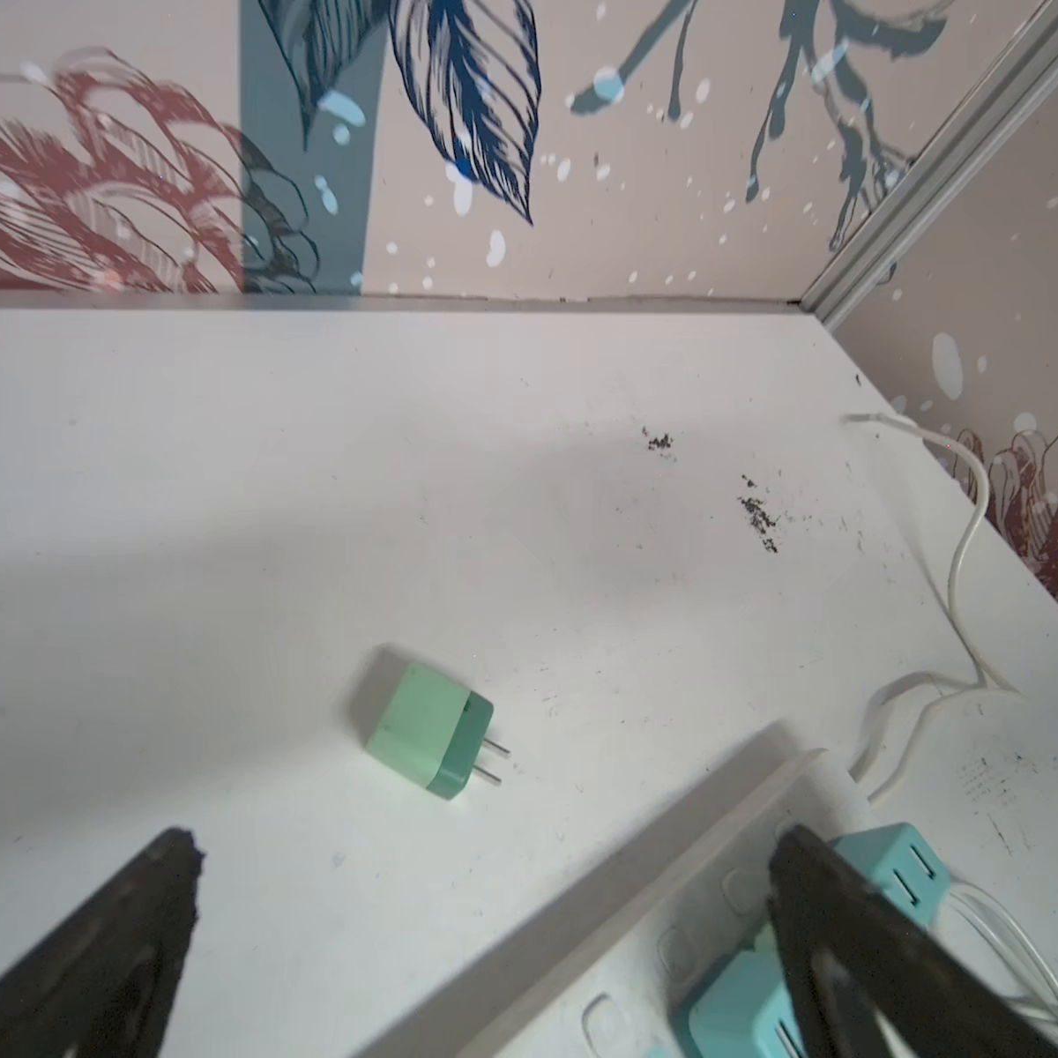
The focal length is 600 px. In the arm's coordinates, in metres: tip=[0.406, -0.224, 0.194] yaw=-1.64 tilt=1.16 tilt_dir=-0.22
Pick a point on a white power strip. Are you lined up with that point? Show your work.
White power strip: at (599, 1008)
Spot straight below the gripper: (326, 955)
Error right in the image ~ 0.099 m
Error up in the image ~ -0.015 m
Image right, in the arm's axes = (cos(yaw), sin(yaw)) = (cos(-1.64), sin(-1.64)) = (-0.069, -0.998)
Image up, in the arm's axes = (-sin(yaw), cos(yaw)) = (0.998, -0.069)
Move = error right * image right + error up * image up = 0.099 * (-0.069, -0.998) + (-0.015) * (0.998, -0.069) = (-0.022, -0.098) m
New position = tip + move = (0.406, -0.224) + (-0.022, -0.098) = (0.384, -0.322) m
Distance to move = sqrt((-0.022)**2 + (-0.098)**2) = 0.100 m
Lined up (within 0.02 m)? 0.100 >= 0.02, so no
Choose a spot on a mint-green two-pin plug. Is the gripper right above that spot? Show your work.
Mint-green two-pin plug: at (428, 736)
Spot straight below the gripper: (326, 955)
Error right in the image ~ 0.029 m
Error up in the image ~ 0.071 m
Image right, in the arm's axes = (cos(yaw), sin(yaw)) = (cos(-1.64), sin(-1.64)) = (-0.069, -0.998)
Image up, in the arm's axes = (-sin(yaw), cos(yaw)) = (0.998, -0.069)
Move = error right * image right + error up * image up = 0.029 * (-0.069, -0.998) + 0.071 * (0.998, -0.069) = (0.069, -0.034) m
New position = tip + move = (0.406, -0.224) + (0.069, -0.034) = (0.475, -0.258) m
Distance to move = sqrt(0.069**2 + (-0.034)**2) = 0.077 m
Lined up (within 0.02 m)? 0.077 >= 0.02, so no
